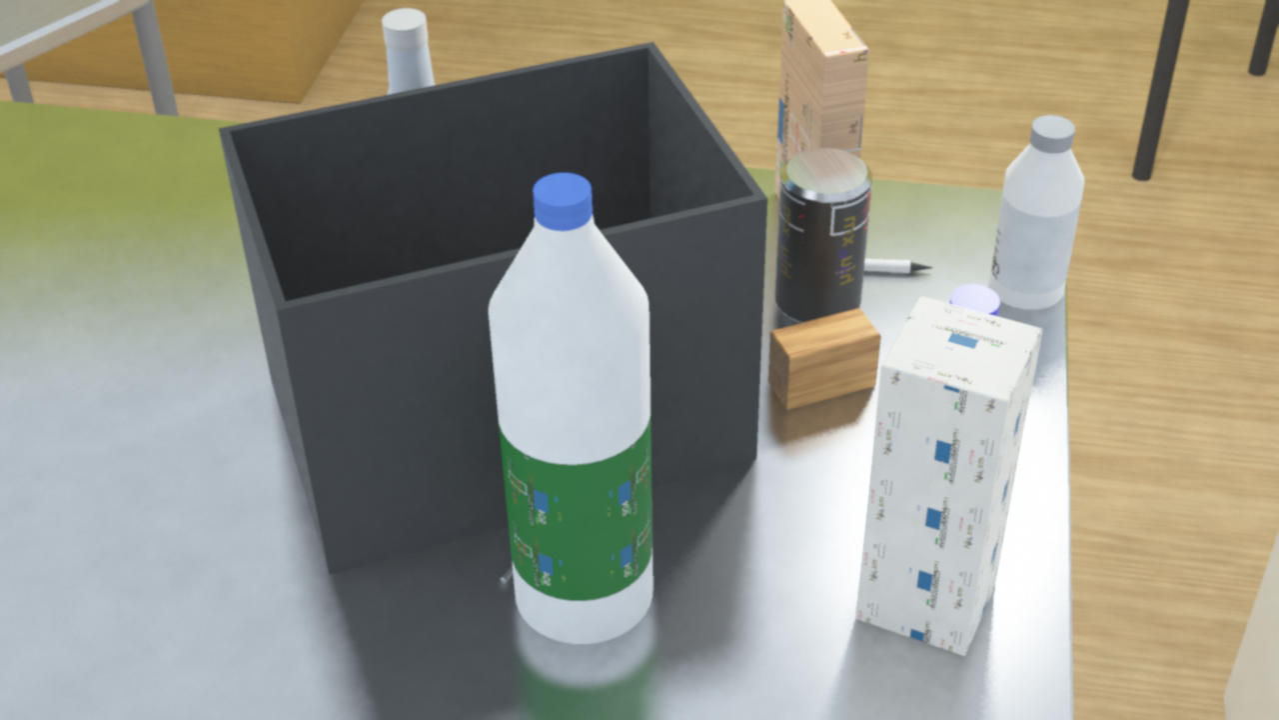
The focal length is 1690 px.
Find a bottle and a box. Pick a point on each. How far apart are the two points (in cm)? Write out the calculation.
Bottle: pixel (1038, 218), depth ≈ 123.4 cm
Box: pixel (943, 470), depth ≈ 94.9 cm
Gap across the image ≈ 20.4 cm
Depth gap = 123.4 − 94.9 = 28.5 cm
Straight-line distance = √(gap across the image² + depth gap²) = √(20.4² + 28.5²) = 35.0 cm
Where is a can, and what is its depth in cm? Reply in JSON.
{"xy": [821, 233], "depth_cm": 121.6}
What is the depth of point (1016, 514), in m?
1.126
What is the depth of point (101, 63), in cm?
269.7
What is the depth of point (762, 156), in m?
2.552
